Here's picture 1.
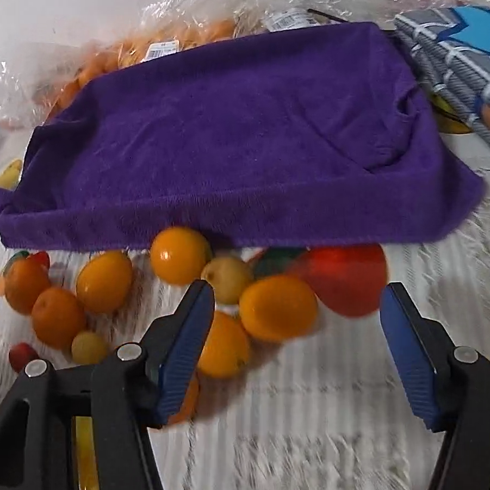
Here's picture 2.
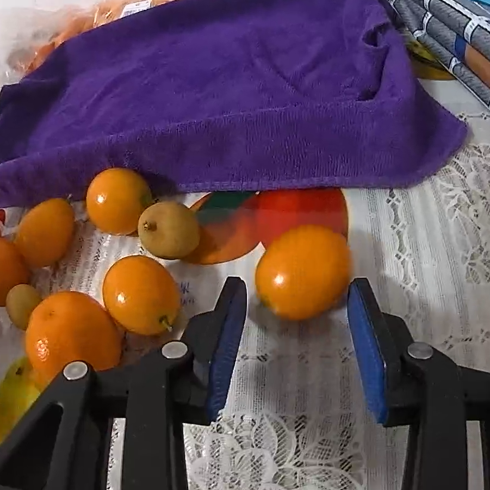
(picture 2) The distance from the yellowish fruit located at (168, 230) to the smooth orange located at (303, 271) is 6.1 centimetres.
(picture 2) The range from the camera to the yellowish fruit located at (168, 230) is 13.1 centimetres.
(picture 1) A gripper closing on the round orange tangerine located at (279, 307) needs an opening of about 3.6 centimetres.
